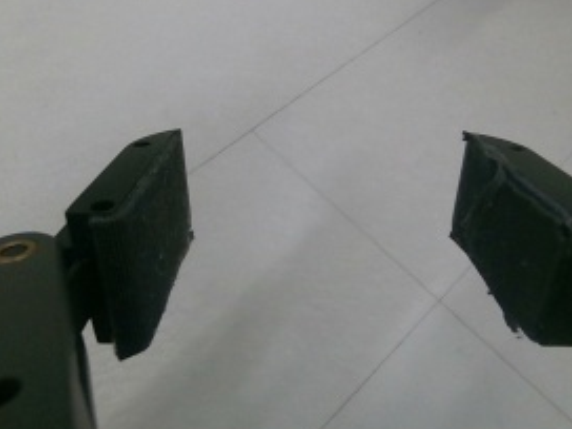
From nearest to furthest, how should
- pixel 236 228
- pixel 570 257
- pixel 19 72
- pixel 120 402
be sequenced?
pixel 570 257 < pixel 120 402 < pixel 236 228 < pixel 19 72

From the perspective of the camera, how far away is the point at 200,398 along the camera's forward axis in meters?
0.130

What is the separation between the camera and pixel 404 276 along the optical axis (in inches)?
5.88

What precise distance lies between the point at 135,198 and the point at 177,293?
7.1cm

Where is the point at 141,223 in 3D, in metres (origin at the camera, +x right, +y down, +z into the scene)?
(-0.026, 0.002, 0.081)

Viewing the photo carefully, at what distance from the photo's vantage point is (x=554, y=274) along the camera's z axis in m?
0.077

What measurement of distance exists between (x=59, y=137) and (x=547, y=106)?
195 millimetres

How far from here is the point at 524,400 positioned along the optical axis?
5.22 inches

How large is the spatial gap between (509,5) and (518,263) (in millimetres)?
180

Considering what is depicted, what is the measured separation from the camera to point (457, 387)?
5.26 inches

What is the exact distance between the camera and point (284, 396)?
0.131 metres

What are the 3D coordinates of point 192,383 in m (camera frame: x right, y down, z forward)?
(-0.027, 0.049, 0.132)

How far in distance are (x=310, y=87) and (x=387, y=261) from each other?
80 mm

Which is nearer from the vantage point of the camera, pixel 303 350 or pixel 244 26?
pixel 303 350

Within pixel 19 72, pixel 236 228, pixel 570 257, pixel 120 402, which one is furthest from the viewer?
pixel 19 72

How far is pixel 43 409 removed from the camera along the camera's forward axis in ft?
0.166

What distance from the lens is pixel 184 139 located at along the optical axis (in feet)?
0.565

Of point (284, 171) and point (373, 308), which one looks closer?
point (373, 308)

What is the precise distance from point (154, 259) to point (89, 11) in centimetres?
16.5

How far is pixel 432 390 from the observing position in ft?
0.436

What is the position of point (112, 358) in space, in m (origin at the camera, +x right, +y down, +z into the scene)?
(-0.051, 0.042, 0.134)

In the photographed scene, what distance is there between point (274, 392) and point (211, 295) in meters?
0.035
